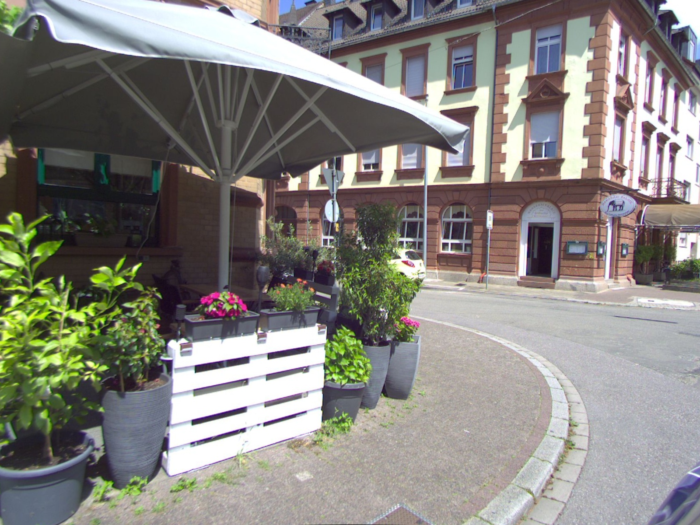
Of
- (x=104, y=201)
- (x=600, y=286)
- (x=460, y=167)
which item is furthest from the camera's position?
(x=460, y=167)

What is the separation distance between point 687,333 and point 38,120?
1088 cm

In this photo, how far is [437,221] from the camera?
65.9 feet

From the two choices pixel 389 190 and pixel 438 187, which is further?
pixel 389 190

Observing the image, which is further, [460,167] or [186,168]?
[460,167]

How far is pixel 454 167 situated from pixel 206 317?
650 inches

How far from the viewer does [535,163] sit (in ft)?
57.7

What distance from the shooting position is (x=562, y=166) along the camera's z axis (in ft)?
55.8

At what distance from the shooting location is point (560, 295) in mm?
15242

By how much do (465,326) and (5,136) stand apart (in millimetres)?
7679

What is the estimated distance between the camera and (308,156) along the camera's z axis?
20.9ft

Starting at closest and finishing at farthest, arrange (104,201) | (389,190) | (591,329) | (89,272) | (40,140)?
1. (40,140)
2. (89,272)
3. (104,201)
4. (591,329)
5. (389,190)

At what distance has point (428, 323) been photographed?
29.4ft

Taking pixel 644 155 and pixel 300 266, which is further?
pixel 644 155

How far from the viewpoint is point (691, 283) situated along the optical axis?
1746 cm

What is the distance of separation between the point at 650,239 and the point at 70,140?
24.5 m

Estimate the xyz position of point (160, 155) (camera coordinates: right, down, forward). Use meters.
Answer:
(-2.55, -1.39, 5.84)

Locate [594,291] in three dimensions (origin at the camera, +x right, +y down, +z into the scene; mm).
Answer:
(9016, 1039, 15978)

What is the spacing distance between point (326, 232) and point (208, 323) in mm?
21515

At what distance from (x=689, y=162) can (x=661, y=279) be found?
969 cm

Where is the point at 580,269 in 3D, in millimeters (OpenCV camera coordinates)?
(8960, 256, 16793)

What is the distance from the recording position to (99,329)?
5128mm

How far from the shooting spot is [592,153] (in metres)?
16.5
